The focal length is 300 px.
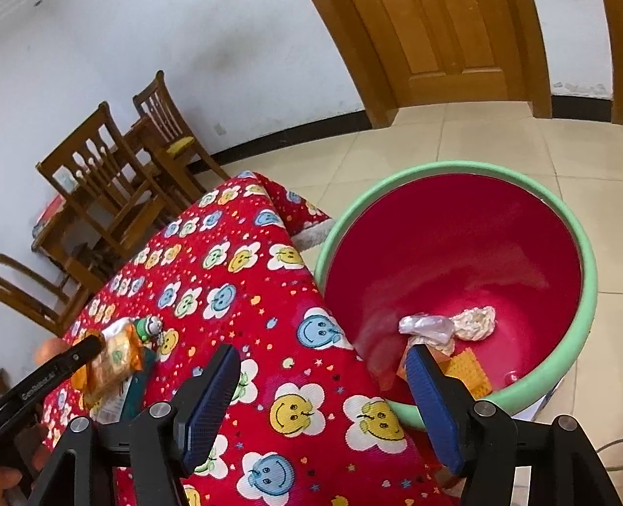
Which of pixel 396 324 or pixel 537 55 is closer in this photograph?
pixel 396 324

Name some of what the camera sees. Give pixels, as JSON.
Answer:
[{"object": "green-rimmed red plastic basin", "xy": [592, 288]}]

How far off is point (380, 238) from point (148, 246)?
37.0 centimetres

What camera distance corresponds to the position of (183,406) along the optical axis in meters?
0.073

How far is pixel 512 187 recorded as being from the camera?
231mm

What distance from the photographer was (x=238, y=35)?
1.357 metres

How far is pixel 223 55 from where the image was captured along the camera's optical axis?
1497mm

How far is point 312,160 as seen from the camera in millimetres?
1648

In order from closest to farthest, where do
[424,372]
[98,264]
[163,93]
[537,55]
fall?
1. [424,372]
2. [537,55]
3. [98,264]
4. [163,93]

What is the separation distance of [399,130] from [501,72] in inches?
26.64

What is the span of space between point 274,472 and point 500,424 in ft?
0.425

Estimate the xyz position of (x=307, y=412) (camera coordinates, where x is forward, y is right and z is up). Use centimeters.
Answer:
(15.4, -0.3, -9.0)

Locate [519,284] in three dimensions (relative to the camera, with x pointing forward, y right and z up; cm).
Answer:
(31.1, 25.8, -3.6)

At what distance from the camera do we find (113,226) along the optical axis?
43.67 inches

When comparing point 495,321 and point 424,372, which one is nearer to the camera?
point 424,372

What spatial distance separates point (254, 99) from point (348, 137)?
662 mm

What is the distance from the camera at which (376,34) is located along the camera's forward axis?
1296 mm

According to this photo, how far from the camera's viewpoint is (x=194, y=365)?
0.218 metres
